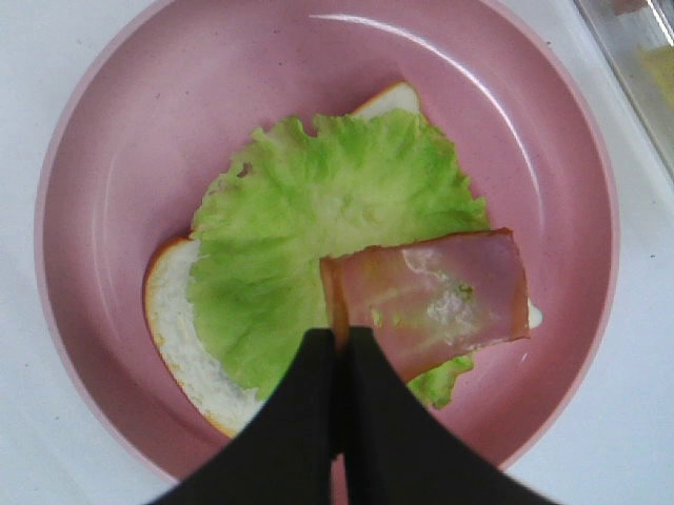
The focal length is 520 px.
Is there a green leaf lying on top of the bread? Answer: Yes, a green leaf covers much of the bread.
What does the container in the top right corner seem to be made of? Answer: It seems to be made of clear plastic.
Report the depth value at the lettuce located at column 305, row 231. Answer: Around 18.5 cm.
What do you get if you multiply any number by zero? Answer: Zero
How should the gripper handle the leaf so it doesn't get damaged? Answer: Grip it lightly, without tearing it.
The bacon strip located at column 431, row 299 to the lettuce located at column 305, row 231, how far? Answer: 5.0 cm
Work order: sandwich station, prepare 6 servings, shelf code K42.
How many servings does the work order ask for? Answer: The work order asks for 6 servings.
